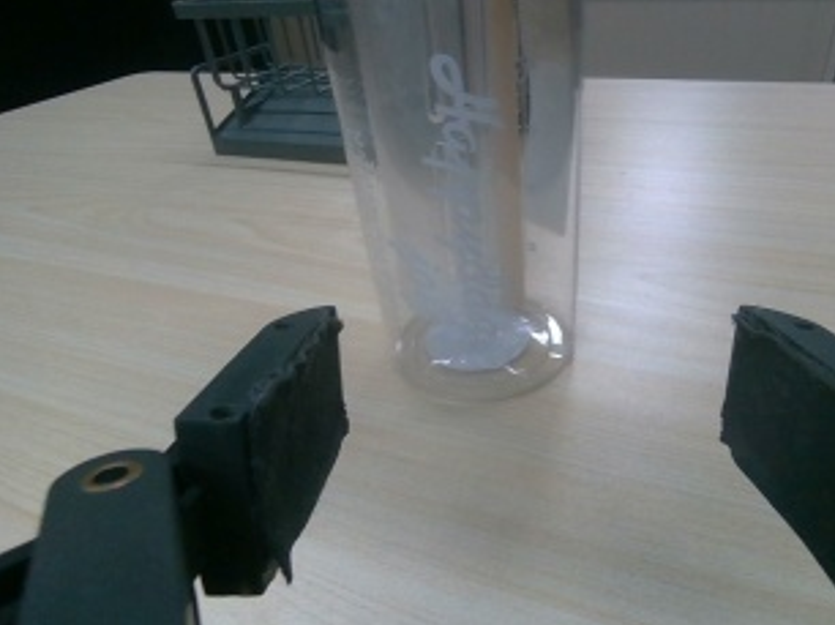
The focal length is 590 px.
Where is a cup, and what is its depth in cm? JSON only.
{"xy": [448, 47], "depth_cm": 15.3}
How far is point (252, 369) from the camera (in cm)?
7.7
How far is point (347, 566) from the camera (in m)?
0.17
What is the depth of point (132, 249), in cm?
33.3
